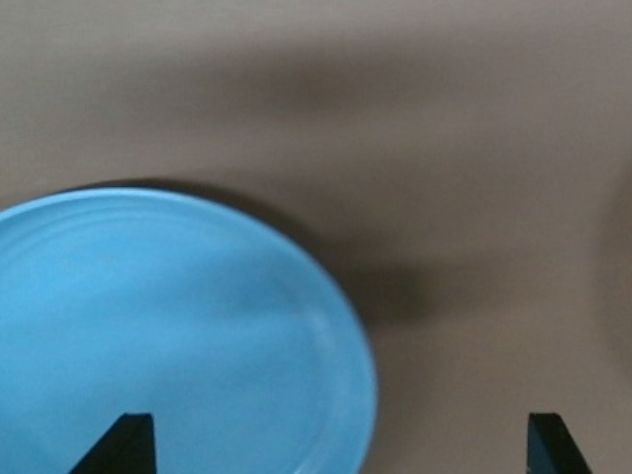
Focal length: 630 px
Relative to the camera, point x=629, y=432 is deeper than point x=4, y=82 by eight centimetres.
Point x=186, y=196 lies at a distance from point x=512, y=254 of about fifteen centimetres.
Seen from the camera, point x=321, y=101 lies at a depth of twenty-six centimetres.
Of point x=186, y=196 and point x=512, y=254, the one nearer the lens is point x=186, y=196.
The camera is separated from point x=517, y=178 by twenty-eight centimetres.
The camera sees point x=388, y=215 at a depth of twenty-eight centimetres.
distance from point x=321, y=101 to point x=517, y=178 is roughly nine centimetres
